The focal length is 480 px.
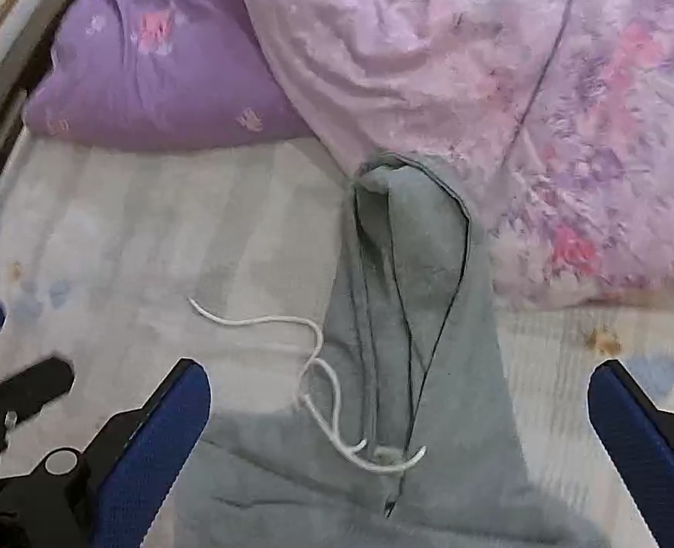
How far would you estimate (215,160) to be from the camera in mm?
652

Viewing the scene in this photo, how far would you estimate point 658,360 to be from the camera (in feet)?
1.195

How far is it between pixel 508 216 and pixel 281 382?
0.292 metres

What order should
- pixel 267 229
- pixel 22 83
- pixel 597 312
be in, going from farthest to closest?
pixel 22 83 → pixel 267 229 → pixel 597 312

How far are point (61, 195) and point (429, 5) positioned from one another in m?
0.724

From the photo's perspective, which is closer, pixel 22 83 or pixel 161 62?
pixel 161 62

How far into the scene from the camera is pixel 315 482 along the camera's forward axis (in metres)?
0.450

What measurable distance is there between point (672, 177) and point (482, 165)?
0.570ft

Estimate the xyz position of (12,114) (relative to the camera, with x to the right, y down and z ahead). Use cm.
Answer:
(-120.3, -53.5, 136.8)

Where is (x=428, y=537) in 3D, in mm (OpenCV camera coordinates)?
(78, 252, 397)

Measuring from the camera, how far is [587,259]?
0.358 m

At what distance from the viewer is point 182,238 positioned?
630mm

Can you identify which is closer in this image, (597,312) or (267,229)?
(597,312)

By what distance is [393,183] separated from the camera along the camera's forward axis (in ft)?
1.404

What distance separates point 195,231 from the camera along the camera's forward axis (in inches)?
24.62

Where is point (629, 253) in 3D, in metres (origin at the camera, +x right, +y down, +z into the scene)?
(0.236, -0.013, 0.335)

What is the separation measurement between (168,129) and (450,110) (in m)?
0.426

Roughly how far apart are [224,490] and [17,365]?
0.495 metres

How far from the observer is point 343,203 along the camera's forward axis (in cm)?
54.6

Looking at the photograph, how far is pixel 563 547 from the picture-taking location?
0.341m

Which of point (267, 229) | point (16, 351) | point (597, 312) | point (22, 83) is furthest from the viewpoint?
point (22, 83)

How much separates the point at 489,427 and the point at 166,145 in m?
0.580
